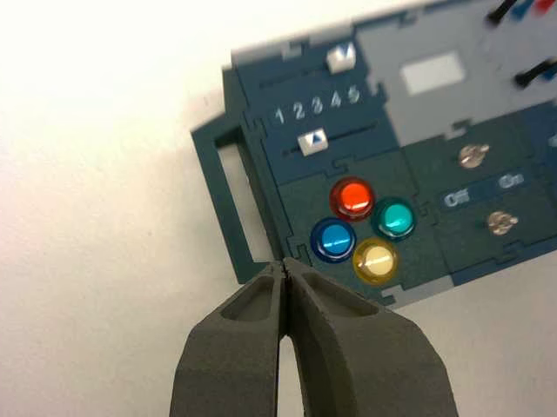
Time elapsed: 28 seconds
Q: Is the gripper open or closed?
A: It looks closed.
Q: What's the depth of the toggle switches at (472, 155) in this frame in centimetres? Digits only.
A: 29.1
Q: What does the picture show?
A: A dark gripper is over a pale surface beside a toy-like control board with colored buttons, sliders, switches and a handle.
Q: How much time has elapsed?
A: 28 seconds.
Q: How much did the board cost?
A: Can't tell from the photo.
